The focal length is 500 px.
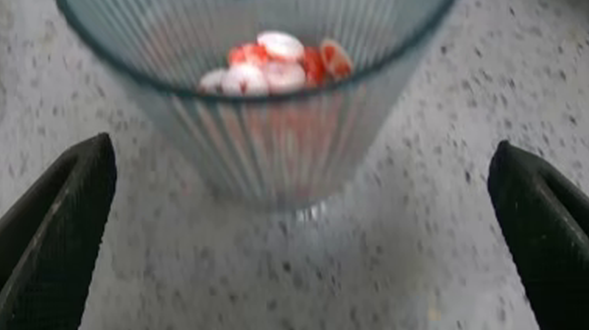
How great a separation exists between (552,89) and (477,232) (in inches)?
2.57

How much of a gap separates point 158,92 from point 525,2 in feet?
0.59

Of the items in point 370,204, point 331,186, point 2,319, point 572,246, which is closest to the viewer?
point 2,319

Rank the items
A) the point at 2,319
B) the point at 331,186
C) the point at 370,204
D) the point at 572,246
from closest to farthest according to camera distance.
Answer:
the point at 2,319
the point at 572,246
the point at 331,186
the point at 370,204

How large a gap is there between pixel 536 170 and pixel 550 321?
0.099ft

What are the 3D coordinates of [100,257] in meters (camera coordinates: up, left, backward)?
(-0.034, 0.072, -0.181)

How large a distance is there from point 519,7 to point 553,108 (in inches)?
1.78

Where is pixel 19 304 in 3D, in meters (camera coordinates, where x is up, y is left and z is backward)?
(-0.021, 0.041, -0.072)

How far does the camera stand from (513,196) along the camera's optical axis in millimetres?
112

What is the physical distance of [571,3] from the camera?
0.21 metres

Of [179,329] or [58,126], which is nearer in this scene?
[179,329]

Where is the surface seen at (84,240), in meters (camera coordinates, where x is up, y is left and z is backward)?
(-0.015, 0.042, -0.098)

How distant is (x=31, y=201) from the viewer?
0.291 ft

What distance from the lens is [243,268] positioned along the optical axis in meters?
0.18

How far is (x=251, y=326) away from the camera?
0.17m

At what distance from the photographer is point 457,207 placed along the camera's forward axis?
186 mm

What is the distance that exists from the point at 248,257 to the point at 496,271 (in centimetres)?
8.6

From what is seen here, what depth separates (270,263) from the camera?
180 mm

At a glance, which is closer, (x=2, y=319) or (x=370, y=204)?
(x=2, y=319)

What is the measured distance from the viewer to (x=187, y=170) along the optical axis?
0.19 m

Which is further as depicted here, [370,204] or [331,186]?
[370,204]

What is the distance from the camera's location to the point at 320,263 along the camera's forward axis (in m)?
0.18
